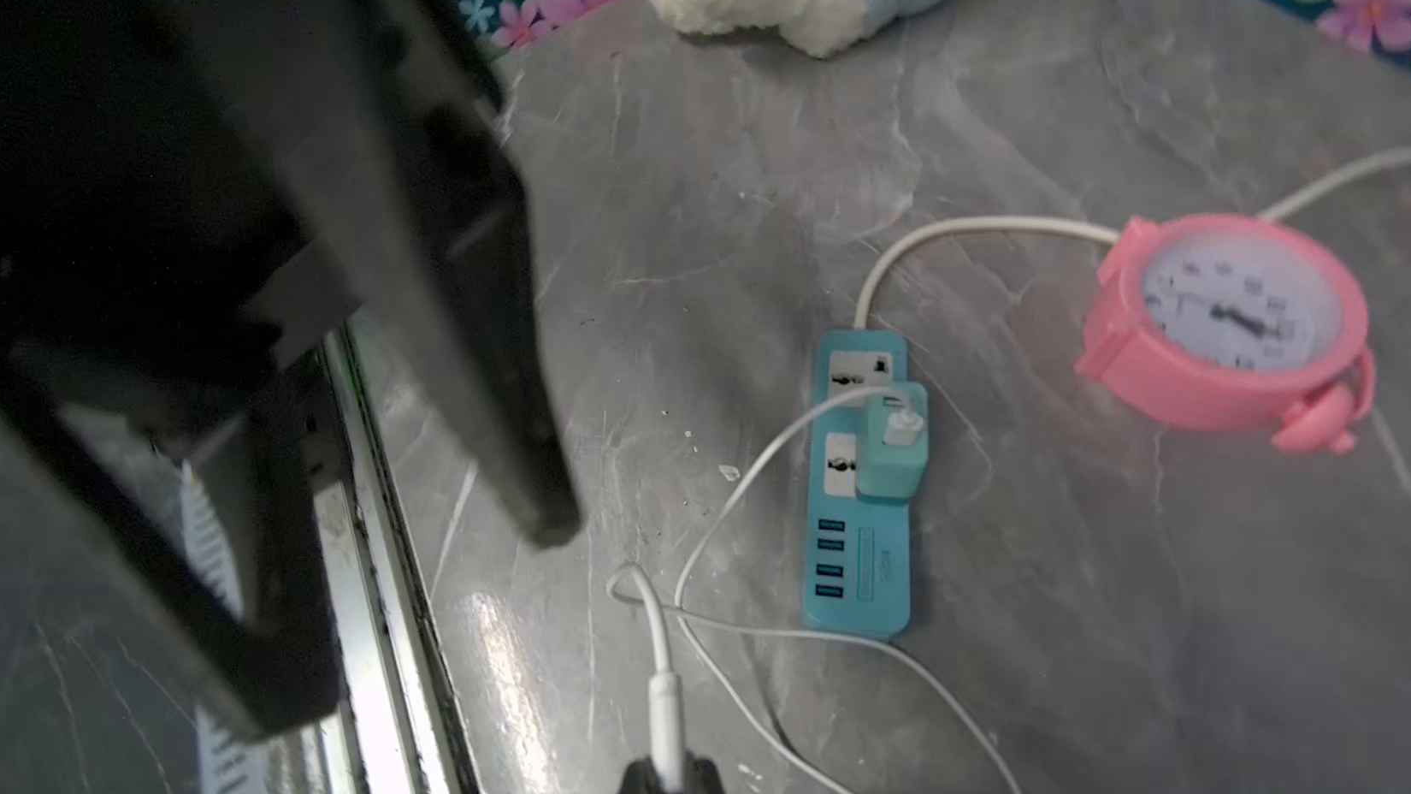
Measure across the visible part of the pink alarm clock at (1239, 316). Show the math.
Real span ≈ 10.8 cm
Edge pixels: (1213, 430), (1261, 221)
Span in pixels = sqrt((1261 - 1213)^2 + (430 - 221)^2) = 214 px
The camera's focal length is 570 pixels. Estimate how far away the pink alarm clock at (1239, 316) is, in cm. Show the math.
Distance from the camera = focal length * real span / span in pixels = 570 * 10.8 / 214 = 28.8 cm
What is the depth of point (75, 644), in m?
0.36
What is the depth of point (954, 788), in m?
0.26
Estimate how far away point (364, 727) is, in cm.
31.3
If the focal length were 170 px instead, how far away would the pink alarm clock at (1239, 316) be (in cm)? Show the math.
Distance from the camera = focal length * real span / span in pixels = 170 * 10.8 / 214 = 8.6 cm
